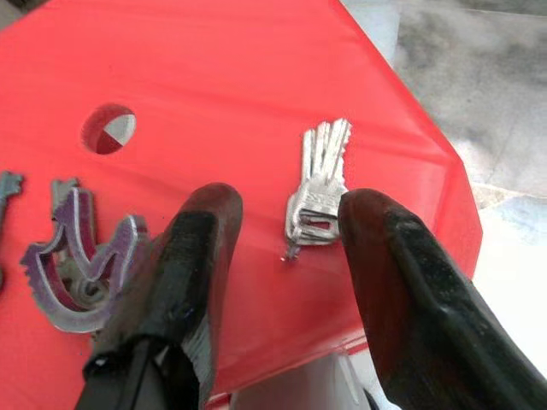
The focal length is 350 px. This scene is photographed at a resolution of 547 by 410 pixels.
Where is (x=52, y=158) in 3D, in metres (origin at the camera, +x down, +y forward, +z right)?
(-0.021, 0.167, -0.106)

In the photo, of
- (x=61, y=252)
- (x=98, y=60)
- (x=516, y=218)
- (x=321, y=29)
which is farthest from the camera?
(x=516, y=218)

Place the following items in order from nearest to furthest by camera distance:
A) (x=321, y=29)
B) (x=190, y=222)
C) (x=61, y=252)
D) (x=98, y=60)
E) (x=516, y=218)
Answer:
(x=190, y=222) < (x=61, y=252) < (x=321, y=29) < (x=98, y=60) < (x=516, y=218)

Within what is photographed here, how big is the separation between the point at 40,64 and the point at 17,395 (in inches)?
6.54

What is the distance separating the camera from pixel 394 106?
136mm

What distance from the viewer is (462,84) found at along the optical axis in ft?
1.946

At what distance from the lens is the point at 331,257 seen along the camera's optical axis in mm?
120

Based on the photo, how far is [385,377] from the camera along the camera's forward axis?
71 mm

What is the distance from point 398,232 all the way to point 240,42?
13.1 centimetres

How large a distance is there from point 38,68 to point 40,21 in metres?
0.038

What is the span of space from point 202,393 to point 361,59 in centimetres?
13.5

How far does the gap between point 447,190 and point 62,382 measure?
156 mm

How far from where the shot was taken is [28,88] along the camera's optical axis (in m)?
0.189

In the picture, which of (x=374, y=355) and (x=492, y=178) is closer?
(x=374, y=355)

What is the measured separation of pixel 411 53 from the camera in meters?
0.639

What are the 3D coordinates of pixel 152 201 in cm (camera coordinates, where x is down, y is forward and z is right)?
(0.0, 14.4, -5.0)

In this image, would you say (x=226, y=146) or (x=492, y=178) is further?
(x=492, y=178)

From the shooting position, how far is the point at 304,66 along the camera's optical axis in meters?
0.149

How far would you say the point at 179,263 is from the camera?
0.200 feet

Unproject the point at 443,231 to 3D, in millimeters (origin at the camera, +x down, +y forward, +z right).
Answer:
(11, 123, 60)

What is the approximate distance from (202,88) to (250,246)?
79 mm

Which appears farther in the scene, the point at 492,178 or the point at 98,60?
the point at 492,178

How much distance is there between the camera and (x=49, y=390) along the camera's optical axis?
0.126 meters
